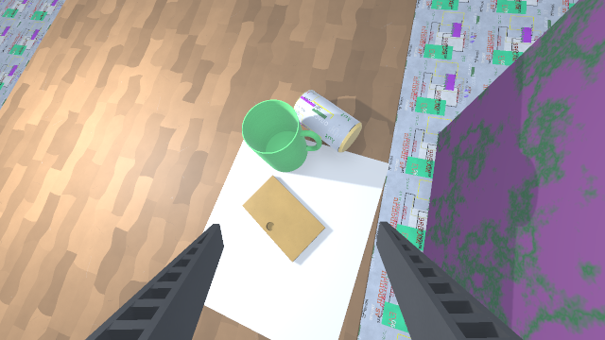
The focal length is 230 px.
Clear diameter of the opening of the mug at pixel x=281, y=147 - 0.088 m
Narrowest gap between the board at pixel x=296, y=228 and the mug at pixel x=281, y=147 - 0.012 m
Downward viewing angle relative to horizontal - 73 degrees
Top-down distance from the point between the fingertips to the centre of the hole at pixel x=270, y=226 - 0.105 m
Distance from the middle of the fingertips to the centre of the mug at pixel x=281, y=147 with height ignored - 0.176 m
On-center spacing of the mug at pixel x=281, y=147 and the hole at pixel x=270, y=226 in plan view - 0.150 m
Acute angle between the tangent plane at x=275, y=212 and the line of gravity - 90 degrees
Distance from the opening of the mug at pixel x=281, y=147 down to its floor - 0.113 m
